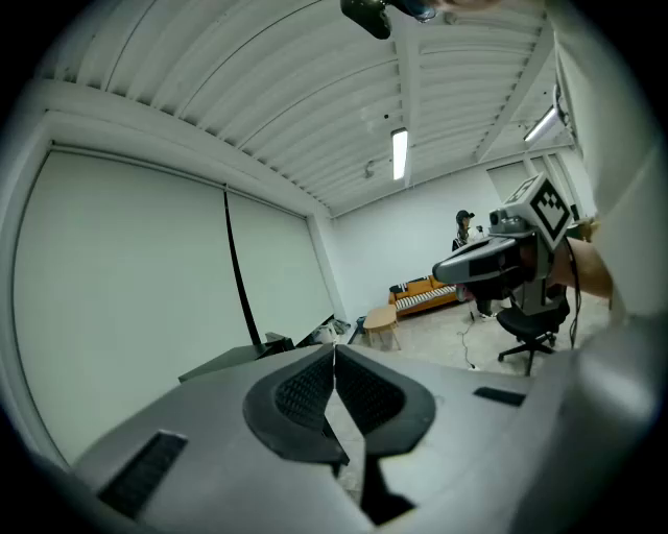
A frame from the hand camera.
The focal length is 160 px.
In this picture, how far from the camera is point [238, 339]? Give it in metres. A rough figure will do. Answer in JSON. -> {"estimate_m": 1.23}
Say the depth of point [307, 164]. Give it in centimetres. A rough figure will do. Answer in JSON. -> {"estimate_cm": 215}
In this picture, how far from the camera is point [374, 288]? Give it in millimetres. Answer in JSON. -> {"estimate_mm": 3861}
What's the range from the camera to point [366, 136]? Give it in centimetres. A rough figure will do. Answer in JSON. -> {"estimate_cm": 185}
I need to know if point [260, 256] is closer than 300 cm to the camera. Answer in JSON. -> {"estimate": true}
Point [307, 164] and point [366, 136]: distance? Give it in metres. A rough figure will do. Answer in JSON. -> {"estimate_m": 0.97}
